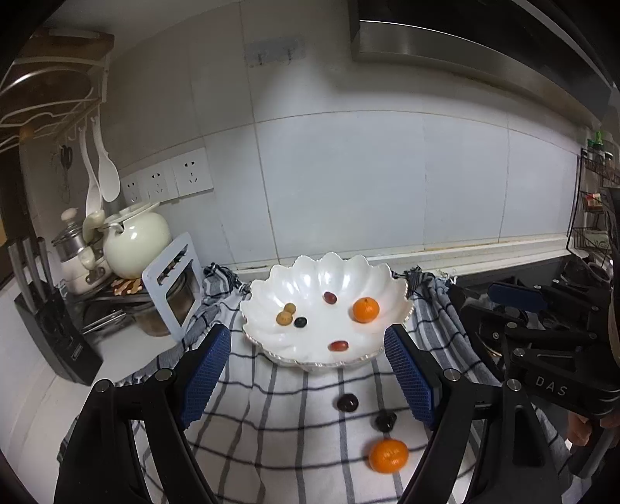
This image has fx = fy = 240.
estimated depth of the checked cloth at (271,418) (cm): 26.7
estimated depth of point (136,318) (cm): 39.8
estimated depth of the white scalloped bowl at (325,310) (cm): 43.9
